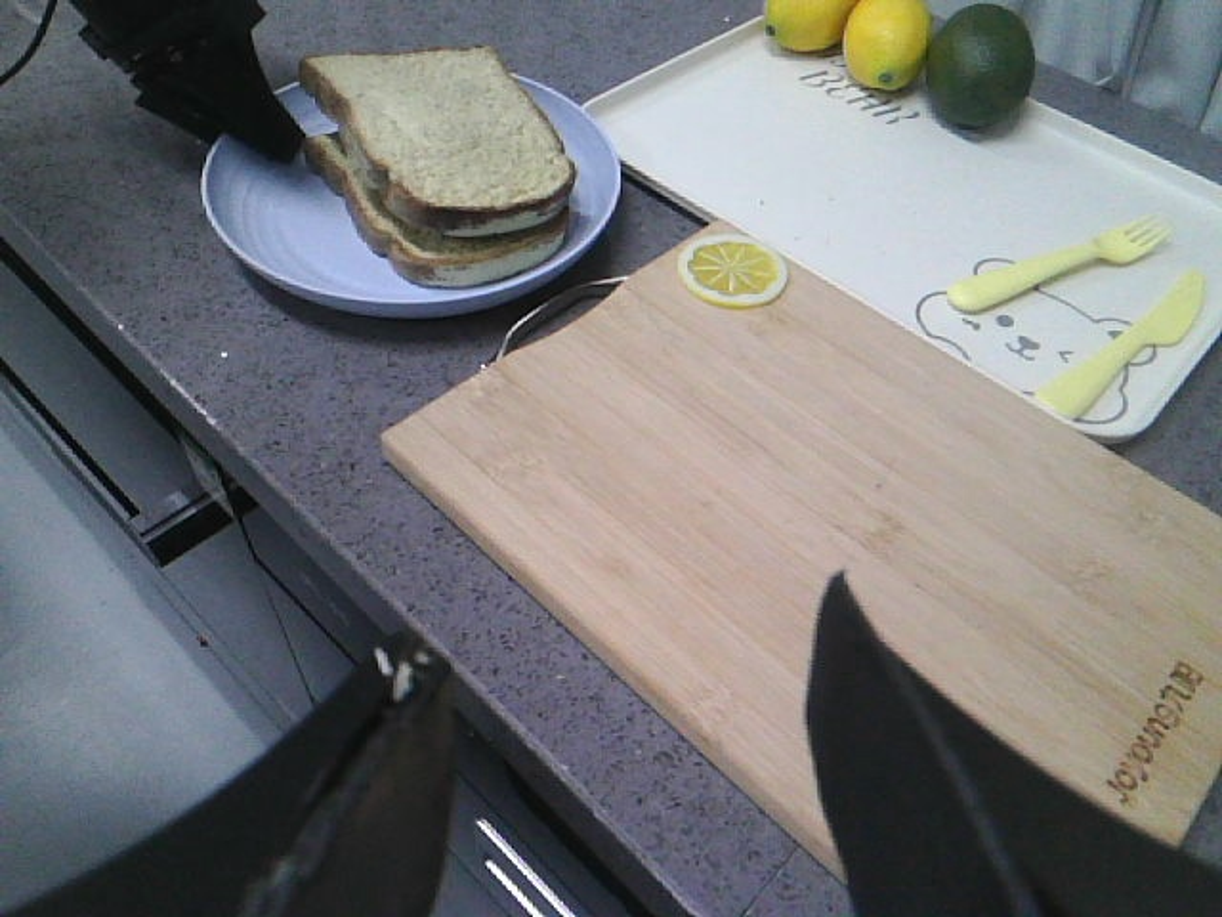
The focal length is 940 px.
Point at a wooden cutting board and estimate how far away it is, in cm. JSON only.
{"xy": [802, 497], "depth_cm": 40.5}
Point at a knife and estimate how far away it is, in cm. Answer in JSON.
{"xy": [1125, 346], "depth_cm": 49.7}
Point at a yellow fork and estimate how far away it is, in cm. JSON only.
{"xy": [1032, 276], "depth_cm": 52.2}
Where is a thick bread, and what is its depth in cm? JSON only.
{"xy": [434, 121], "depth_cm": 50.2}
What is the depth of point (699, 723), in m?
0.338
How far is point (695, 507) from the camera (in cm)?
39.9
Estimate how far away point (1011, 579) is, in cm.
38.5
